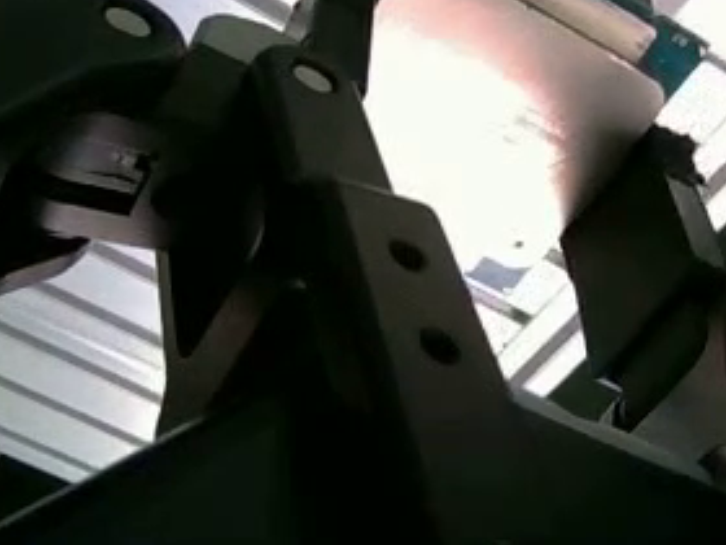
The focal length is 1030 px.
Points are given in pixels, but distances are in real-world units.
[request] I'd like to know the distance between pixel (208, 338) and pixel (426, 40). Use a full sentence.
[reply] Measured point to point, pixel (208, 338) and pixel (426, 40) are 5.6 cm apart.
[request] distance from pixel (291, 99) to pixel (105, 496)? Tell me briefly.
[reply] Between pixel (291, 99) and pixel (105, 496), the distance is 4.8 cm.
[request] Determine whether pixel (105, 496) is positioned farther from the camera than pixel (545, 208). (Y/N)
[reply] N
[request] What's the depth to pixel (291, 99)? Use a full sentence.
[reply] From the viewpoint of this photo, pixel (291, 99) is 10.2 cm away.
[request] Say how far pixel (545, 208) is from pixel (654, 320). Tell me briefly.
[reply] Going straight from pixel (545, 208) to pixel (654, 320) covers 2.9 cm.
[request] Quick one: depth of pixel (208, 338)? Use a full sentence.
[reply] From where the picture was taken, pixel (208, 338) is about 10.2 cm away.
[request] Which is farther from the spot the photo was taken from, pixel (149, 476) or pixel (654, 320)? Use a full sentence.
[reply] Out of pixel (149, 476) and pixel (654, 320), the one further from the camera is pixel (654, 320).
